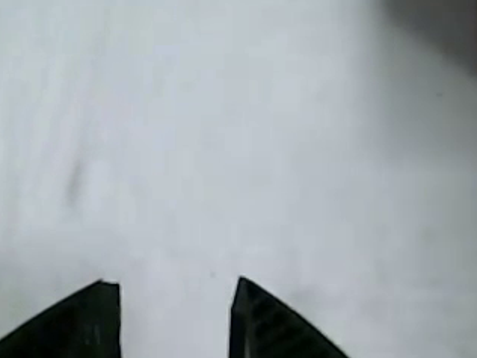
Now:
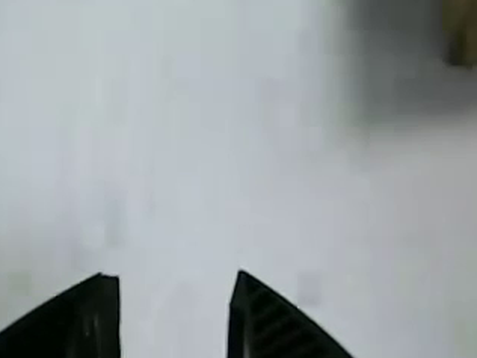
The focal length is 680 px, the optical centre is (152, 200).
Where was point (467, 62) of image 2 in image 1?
out of view
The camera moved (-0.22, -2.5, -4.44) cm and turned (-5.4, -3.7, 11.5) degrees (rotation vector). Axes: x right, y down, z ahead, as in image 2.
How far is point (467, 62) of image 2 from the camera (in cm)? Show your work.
In image 1: out of view, so can't triangulate
Depth ≈ 22.5 cm
